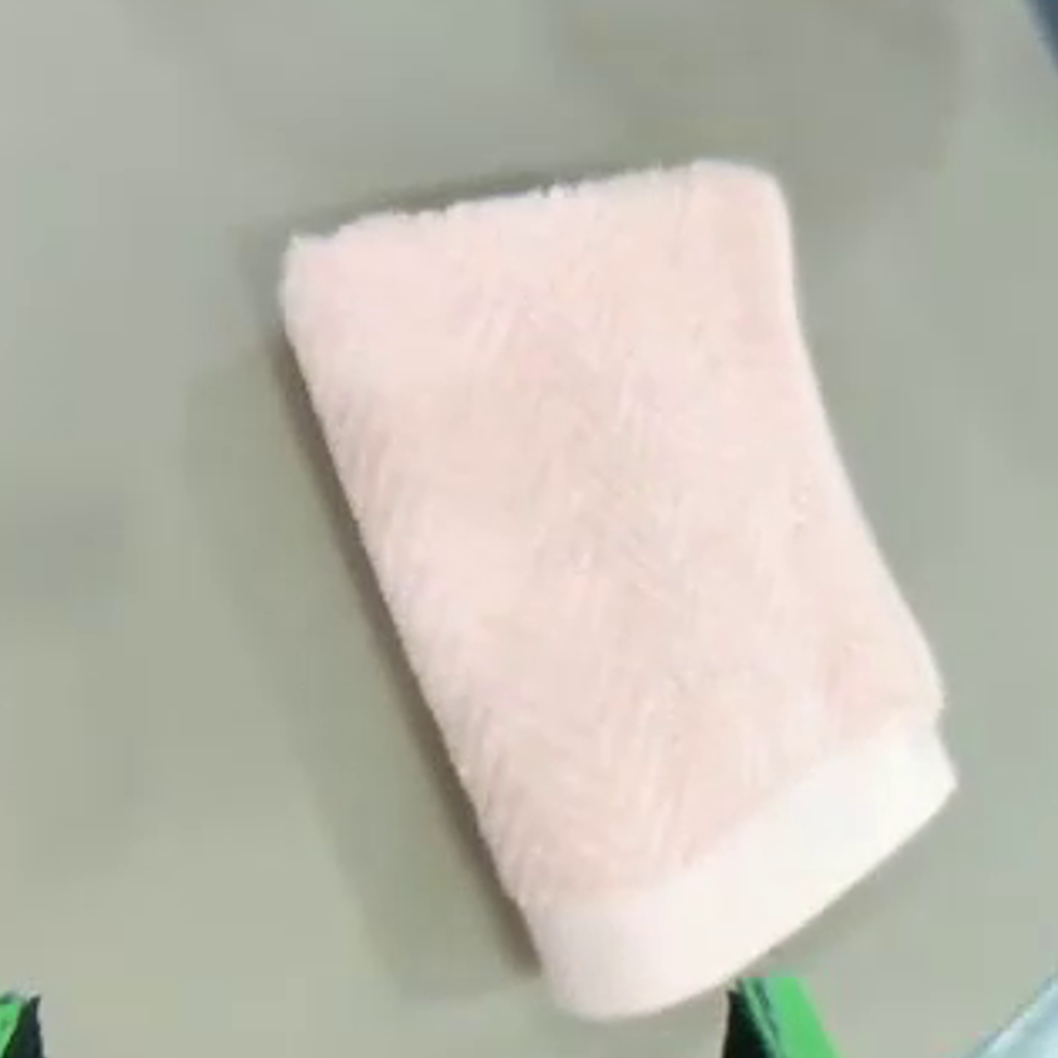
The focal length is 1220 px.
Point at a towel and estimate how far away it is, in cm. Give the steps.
Position in the image: (666, 646)
Endpoints: (514, 200), (764, 952)
Size in pixels = √((764 - 514)² + (952 - 200)²) = 792 px
Physical size ≈ 25.6 cm
Distance = focal length × physical size / size in pixels = 1220 × 25.6 / 792 = 39.4 cm
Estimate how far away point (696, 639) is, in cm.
38.6
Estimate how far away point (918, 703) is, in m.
0.426
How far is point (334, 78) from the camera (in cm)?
41.5
